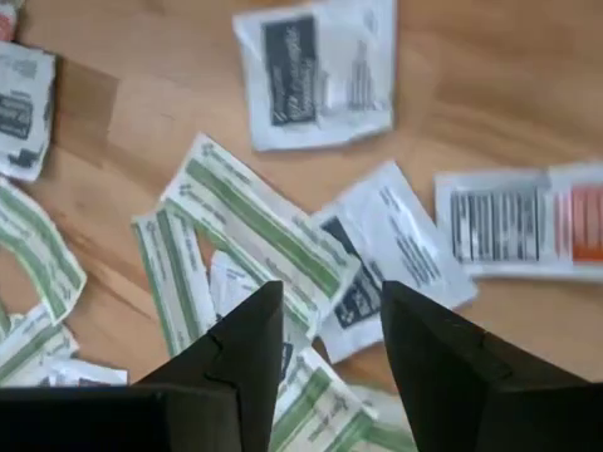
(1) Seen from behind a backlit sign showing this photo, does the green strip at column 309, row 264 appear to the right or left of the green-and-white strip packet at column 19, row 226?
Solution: left
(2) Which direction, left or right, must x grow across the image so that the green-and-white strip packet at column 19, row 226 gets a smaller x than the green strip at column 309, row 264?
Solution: right
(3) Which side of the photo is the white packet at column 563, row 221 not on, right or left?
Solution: left
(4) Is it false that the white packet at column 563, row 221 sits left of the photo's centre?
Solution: yes
